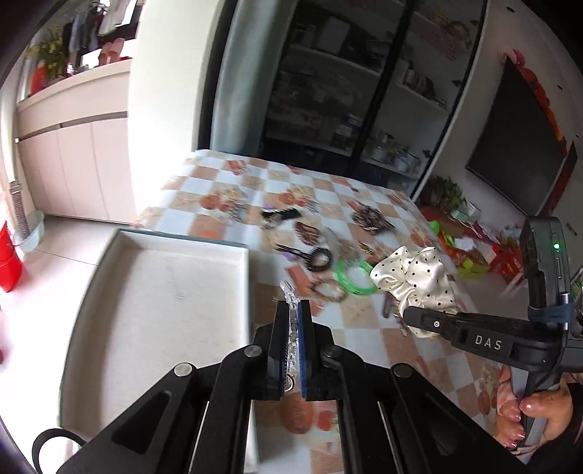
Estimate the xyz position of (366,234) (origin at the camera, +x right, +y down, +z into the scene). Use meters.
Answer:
(0.160, -0.032, 0.482)

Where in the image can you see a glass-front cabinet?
[346,91]

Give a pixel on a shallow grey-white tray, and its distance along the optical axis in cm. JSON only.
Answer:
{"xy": [153, 299], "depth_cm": 24.1}

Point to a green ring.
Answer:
[355,279]

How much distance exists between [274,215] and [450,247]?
4.404 feet

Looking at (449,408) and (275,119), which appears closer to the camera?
(449,408)

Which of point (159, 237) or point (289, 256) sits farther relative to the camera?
point (289, 256)

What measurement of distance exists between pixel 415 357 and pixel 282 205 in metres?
0.39

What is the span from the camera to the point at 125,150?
26.13 inches

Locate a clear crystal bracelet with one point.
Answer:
(290, 321)

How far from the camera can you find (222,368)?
0.07 metres

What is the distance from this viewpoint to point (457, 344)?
11.8 centimetres

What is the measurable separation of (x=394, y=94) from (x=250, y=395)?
4.035ft

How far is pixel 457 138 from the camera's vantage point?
1.10m

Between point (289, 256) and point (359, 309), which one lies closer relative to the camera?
point (359, 309)

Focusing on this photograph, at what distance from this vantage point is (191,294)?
0.870 feet

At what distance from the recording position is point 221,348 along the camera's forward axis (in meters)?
0.23

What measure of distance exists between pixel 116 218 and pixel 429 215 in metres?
1.89

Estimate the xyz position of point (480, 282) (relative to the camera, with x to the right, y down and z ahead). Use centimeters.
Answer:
(169.2, 29.7, 150.3)

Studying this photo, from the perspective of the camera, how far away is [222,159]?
0.58 m

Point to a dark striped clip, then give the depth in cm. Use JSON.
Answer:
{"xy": [372, 219], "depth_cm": 48.0}

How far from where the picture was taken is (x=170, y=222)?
0.35 meters

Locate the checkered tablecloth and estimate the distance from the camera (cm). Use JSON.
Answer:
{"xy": [364, 328], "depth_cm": 30.6}
